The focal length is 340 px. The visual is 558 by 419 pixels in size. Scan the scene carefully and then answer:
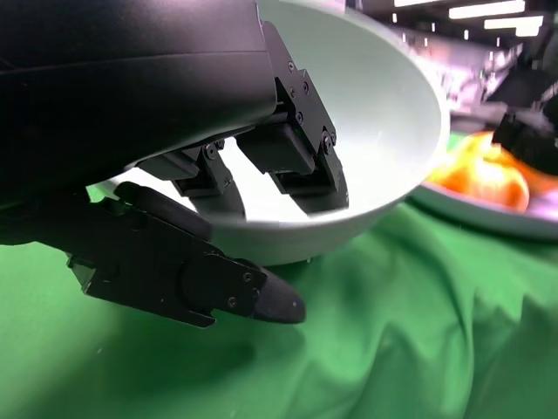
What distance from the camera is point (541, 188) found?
1.098ft

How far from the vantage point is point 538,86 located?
1.680 meters

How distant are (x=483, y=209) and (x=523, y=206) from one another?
5.7cm

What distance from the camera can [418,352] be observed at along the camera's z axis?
0.149 metres

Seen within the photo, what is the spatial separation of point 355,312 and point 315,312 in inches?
0.78

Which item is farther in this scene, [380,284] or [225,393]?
[380,284]

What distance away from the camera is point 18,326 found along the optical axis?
136mm

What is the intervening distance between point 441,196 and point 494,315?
128 millimetres

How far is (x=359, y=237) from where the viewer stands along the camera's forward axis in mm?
240

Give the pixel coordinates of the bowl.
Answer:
(384, 131)

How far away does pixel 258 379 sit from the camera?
0.412ft

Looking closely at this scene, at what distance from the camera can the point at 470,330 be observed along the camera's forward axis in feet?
0.547

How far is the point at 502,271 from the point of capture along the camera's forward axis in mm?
216

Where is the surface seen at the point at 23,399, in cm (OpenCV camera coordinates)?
(-8.4, 6.1, 10.9)

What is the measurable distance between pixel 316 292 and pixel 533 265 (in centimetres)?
16.1

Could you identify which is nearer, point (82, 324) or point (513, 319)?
point (82, 324)

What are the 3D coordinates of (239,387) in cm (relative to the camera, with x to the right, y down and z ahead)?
(-1.6, 6.3, 12.2)

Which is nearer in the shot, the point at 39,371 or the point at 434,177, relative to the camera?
the point at 39,371
